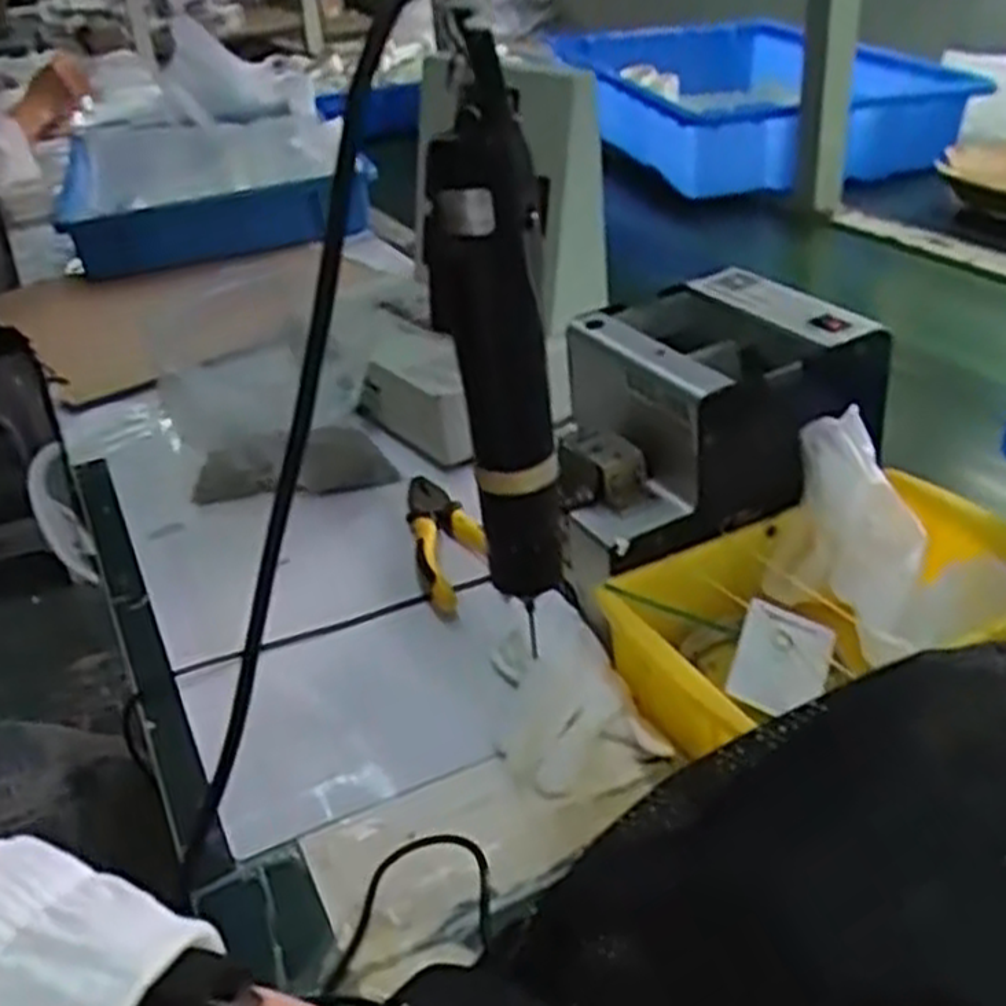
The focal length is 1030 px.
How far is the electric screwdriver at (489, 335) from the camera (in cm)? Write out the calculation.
Edge pixels: (481, 63), (530, 633)
Actual span parallel to the image plane ~ 23.6 cm
Apparent span = sqrt((530 - 481)**2 + (633 - 63)**2) = 572 px
Depth = focal length * actual span / apparent span = 1030 * 23.6 / 572 = 42.5 cm
